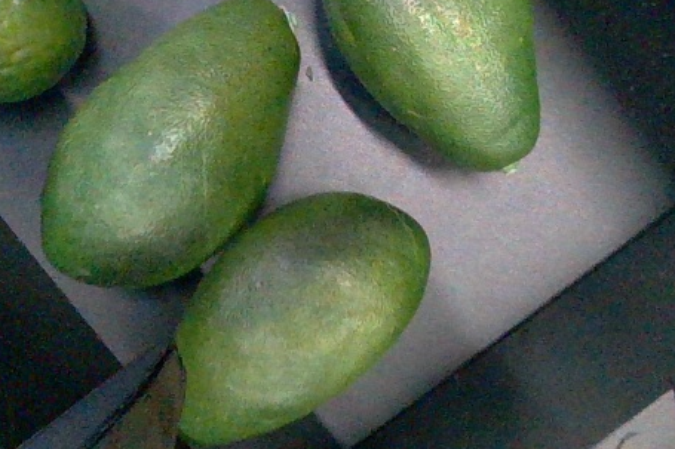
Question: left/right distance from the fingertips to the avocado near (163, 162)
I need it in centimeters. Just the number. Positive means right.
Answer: -5.9

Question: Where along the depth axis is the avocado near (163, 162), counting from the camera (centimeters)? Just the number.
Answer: 14.9

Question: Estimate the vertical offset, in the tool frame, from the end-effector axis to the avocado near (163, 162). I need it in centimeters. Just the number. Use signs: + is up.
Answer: +0.8

